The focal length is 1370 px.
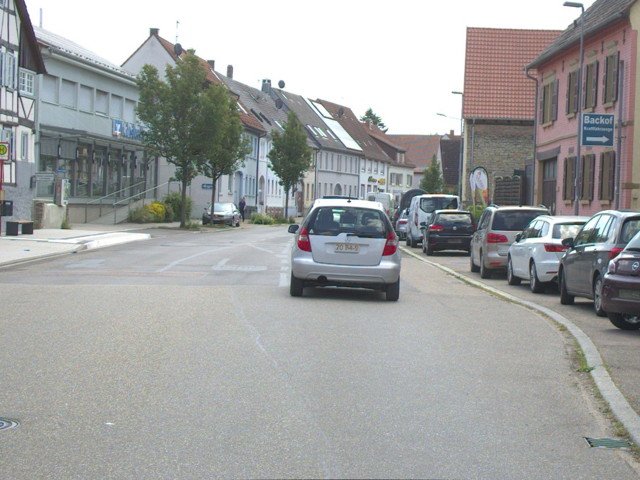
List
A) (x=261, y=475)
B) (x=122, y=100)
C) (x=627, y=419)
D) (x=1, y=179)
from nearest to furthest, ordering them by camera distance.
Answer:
(x=261, y=475) → (x=627, y=419) → (x=1, y=179) → (x=122, y=100)

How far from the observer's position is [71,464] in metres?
7.94

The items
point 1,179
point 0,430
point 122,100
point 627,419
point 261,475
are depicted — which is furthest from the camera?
point 122,100

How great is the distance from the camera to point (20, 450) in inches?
328

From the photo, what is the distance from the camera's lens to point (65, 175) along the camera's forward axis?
2245 inches

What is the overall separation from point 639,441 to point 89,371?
5.07m

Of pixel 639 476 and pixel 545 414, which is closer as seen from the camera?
pixel 639 476

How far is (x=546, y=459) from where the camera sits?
8562 mm

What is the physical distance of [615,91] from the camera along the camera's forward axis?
147ft

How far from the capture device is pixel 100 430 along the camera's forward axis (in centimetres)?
907

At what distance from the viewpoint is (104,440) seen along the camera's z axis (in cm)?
870

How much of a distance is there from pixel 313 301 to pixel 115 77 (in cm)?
5428

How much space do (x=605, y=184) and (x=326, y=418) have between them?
37011 mm

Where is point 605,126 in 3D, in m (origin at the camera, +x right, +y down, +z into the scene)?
(8.68, -3.44, 41.59)

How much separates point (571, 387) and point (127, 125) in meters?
65.3

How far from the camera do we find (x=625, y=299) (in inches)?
674

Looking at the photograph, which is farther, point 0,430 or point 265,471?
point 0,430

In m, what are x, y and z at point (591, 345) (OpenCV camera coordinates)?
(3.17, 1.21, 15.93)

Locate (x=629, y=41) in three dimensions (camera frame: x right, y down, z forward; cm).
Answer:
(969, -618, 4281)

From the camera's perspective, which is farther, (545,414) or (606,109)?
(606,109)

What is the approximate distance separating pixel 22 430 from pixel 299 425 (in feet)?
6.18

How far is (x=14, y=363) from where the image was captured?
12.7 m

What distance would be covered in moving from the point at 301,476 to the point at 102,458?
1.21 metres
